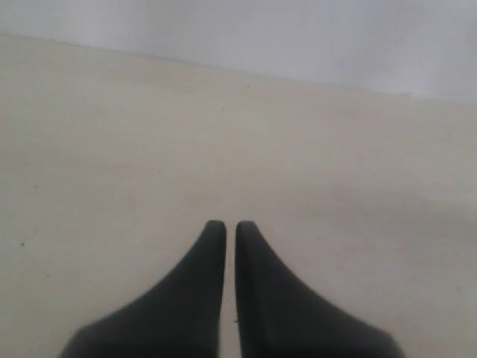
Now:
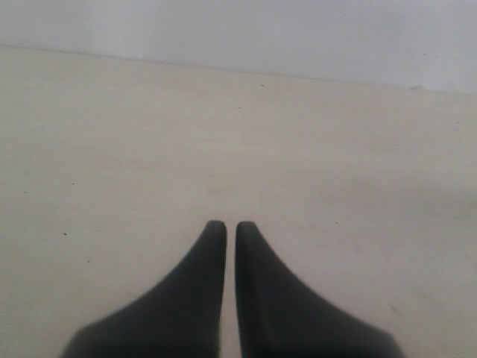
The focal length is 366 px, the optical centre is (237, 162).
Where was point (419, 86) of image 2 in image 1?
[407, 95]
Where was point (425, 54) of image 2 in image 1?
[414, 63]
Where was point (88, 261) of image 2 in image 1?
[47, 280]
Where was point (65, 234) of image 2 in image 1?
[24, 248]
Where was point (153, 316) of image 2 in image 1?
on the gripper
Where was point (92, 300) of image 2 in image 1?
[48, 327]
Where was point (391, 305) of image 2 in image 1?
hidden
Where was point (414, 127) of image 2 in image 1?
[400, 138]
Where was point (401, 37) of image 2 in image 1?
[392, 45]
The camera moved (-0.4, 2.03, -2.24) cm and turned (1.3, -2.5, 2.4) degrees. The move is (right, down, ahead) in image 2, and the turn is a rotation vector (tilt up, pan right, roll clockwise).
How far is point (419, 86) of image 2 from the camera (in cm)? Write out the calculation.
In image 1: (407, 95)
Lens distortion: small
Without the rotation = (407, 95) rotated by (-1.3, 2.5, -2.4) degrees = (423, 95)
Parallax in y = 95 − 86 = 9 px, too small to triangulate
Depth by eye ≈ 67.1 cm
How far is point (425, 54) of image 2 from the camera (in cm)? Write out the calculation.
In image 1: (414, 63)
Lens distortion: small
Without the rotation = (414, 63) rotated by (-1.3, 2.5, -2.4) degrees = (429, 62)
Parallax in y = 62 − 54 = 8 px, too small to triangulate
Depth by eye ≈ 63.1 cm
